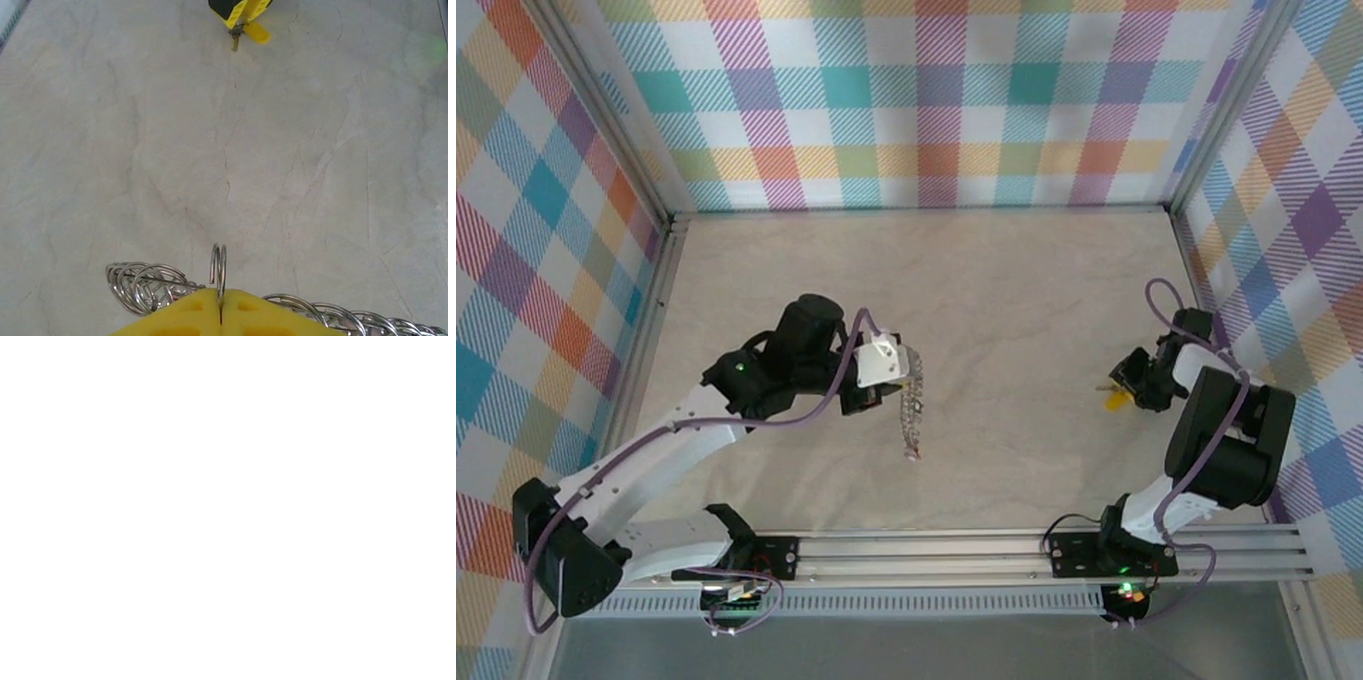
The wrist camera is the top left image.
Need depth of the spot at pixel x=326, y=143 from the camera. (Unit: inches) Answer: 14.3 inches.
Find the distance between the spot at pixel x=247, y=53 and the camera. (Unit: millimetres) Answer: Maybe 458 millimetres.
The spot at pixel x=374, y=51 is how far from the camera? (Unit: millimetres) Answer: Approximately 410 millimetres.
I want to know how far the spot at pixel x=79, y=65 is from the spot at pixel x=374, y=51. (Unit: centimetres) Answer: The distance is about 43.5 centimetres.
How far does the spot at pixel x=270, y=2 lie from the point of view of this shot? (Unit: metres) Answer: 0.454 metres from the camera.
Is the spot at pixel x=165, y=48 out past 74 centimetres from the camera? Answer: No
